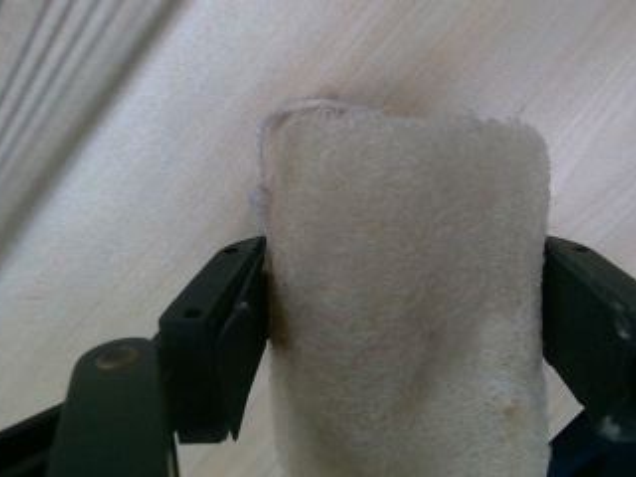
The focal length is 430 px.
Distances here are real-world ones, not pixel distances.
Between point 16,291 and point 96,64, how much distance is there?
66 mm

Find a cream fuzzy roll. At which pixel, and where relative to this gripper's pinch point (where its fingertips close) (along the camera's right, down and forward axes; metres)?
(404, 239), offset (-0.006, -0.007, -0.040)

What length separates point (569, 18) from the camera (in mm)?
115

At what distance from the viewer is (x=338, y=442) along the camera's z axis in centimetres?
7.6

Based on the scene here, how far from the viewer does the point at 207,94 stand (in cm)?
11.5

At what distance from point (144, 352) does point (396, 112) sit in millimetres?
88

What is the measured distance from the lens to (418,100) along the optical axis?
0.392 feet

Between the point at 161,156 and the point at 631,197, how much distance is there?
14.6 cm

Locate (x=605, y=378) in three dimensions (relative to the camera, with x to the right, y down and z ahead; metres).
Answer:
(0.045, 0.022, 0.063)

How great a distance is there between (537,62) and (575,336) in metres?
0.084

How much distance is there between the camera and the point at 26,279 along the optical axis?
127 millimetres

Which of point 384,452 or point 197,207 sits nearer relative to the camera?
point 384,452

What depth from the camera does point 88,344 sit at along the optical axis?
5.30 inches

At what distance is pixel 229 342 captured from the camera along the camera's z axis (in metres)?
0.075

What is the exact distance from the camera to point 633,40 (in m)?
0.118

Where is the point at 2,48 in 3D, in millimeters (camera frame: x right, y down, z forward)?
(-73, -45, 108)

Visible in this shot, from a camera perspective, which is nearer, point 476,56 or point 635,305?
point 635,305

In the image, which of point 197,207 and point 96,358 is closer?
point 96,358
